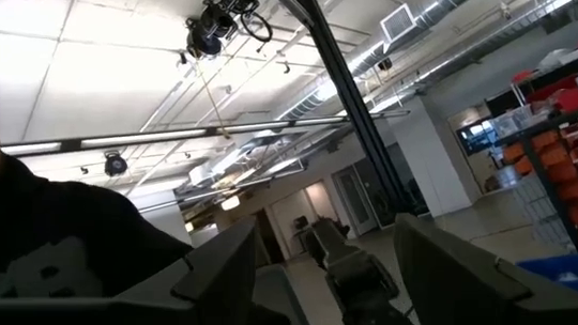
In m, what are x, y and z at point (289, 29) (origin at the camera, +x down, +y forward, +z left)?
(-1.331, 3.471, -0.004)

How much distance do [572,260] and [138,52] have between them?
11.262 feet

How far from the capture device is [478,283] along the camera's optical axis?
64 millimetres

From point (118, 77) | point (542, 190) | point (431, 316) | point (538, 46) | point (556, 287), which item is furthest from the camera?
point (538, 46)

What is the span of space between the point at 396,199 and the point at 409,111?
492.7 cm

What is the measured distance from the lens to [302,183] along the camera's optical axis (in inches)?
208.60

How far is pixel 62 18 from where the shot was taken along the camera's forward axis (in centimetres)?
227.6

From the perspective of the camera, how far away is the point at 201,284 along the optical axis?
0.204 feet

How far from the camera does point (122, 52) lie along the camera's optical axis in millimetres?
2807

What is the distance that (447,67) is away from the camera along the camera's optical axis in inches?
184.19

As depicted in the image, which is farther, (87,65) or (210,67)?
(210,67)

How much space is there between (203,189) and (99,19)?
10.903 ft

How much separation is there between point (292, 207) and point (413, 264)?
5076 millimetres

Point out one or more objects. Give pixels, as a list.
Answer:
- person (23, 220)

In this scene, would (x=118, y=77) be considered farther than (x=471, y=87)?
No

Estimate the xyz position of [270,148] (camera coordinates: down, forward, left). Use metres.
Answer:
(-0.222, 5.389, 0.292)

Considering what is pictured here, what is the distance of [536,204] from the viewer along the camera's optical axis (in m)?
2.36

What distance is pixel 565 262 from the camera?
6.797 feet
